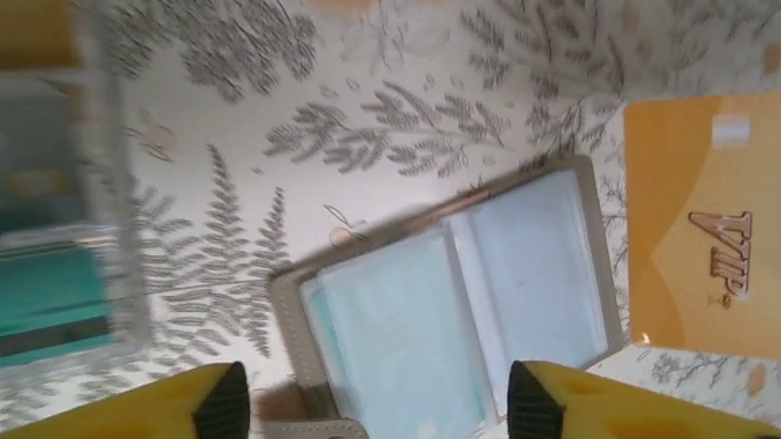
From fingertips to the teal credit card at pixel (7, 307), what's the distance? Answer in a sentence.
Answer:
It measures 10 cm.
